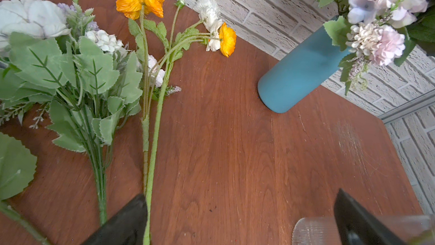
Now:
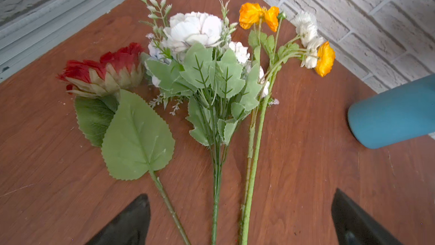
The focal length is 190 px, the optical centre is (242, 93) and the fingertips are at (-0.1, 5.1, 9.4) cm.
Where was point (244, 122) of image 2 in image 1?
[137, 116]
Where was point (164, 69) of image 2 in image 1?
out of view
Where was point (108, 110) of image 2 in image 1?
out of view
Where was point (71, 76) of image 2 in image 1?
out of view
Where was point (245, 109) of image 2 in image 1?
[125, 101]
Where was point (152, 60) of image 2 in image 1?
out of view
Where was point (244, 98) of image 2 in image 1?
[125, 90]
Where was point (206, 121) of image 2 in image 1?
[78, 124]
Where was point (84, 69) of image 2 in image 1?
out of view
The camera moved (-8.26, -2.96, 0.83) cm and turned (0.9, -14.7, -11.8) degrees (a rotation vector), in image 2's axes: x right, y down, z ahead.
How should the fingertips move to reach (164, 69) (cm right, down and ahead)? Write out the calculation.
Match in image 1: out of view, so can't triangulate
Estimated depth ≈ 22.4 cm
Right of the camera ≈ -9.1 cm
Down from the camera ≈ -2.6 cm
Offset = (right, down, depth) - fingertips = (-9.1, -2.6, 22.4) - (-0.1, 5.1, 9.4) = (-9.0, -7.7, 13.0) cm
Between the fingers? no
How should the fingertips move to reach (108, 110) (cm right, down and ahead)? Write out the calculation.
Match in image 1: out of view, so can't triangulate
Estimated depth ≈ 22.0 cm
Right of the camera ≈ -15.4 cm
Down from the camera ≈ 1.8 cm
Offset = (right, down, depth) - fingertips = (-15.4, 1.8, 22.0) - (-0.1, 5.1, 9.4) = (-15.3, -3.3, 12.6) cm
Between the fingers? no
